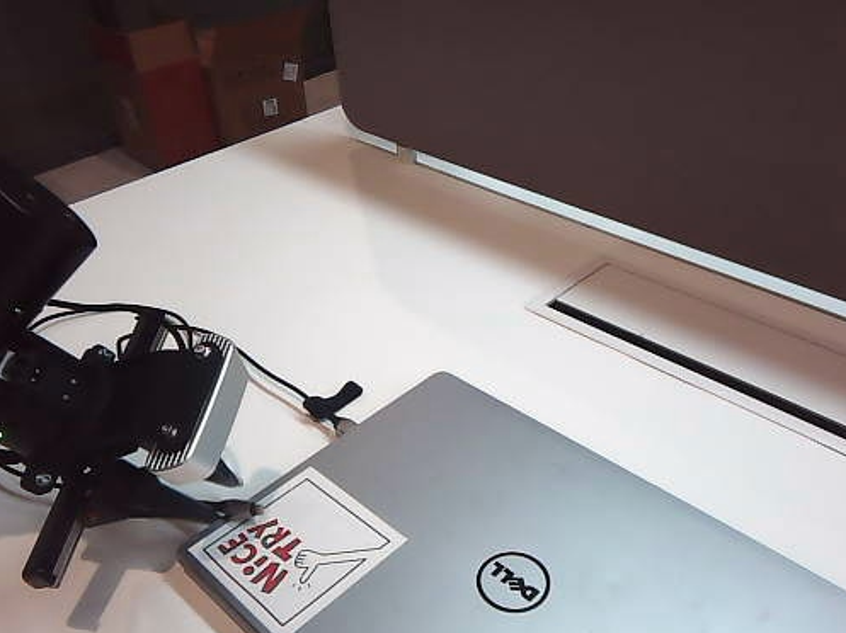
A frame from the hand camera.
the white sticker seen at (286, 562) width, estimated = 9.0 cm.
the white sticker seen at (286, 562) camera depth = 44.0 cm.
